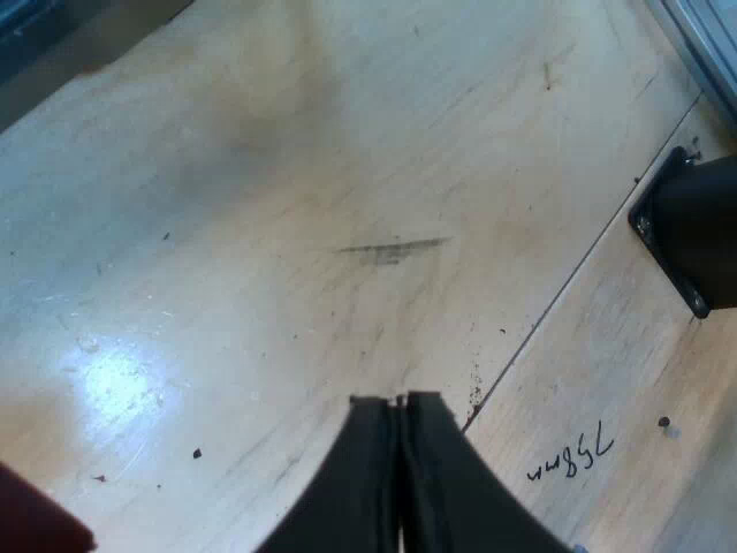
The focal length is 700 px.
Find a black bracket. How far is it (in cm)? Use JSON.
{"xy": [691, 226], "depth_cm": 43.0}
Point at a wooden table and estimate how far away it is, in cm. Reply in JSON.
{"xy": [288, 173], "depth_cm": 33.5}
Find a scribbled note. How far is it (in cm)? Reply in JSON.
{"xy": [571, 456], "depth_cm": 40.5}
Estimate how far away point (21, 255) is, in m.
0.272
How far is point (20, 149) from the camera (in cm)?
27.6
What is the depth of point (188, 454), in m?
0.296
